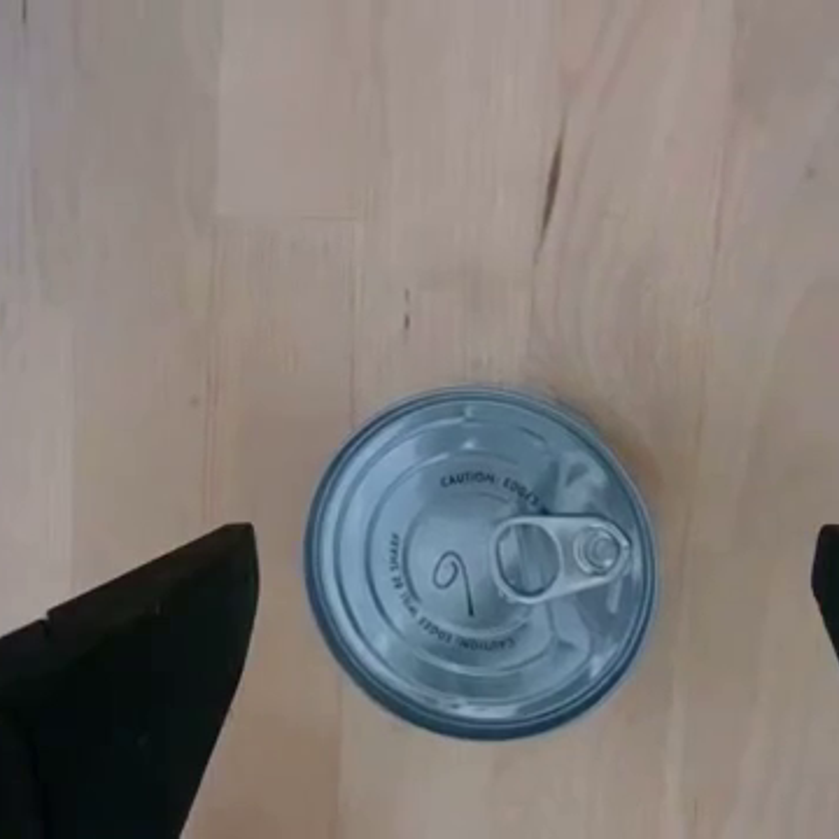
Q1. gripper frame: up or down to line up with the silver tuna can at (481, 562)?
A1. Down.

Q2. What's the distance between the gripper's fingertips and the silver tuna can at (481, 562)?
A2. About 6.5 centimeters.

